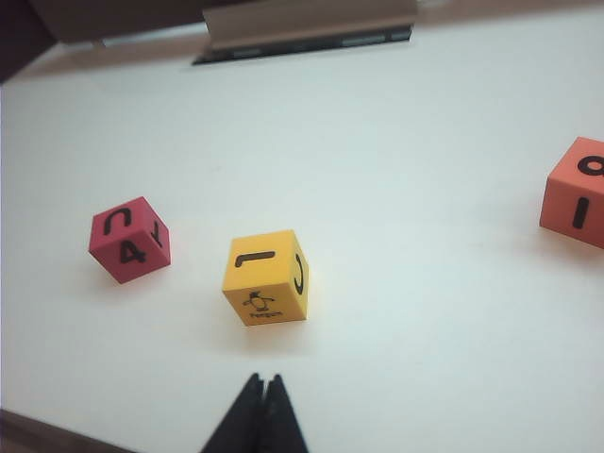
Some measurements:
Guess how far the yellow block located at (x=266, y=277) is from the lens. Report lengths in meters.
Answer: 0.302 meters.
Edge to edge, how wide is the pink-red block located at (x=130, y=239)? Report lengths in meters.
Answer: 0.072 meters.
Report the depth value at the pink-red block located at (x=130, y=239). Report lengths in meters.
Answer: 0.378 meters.
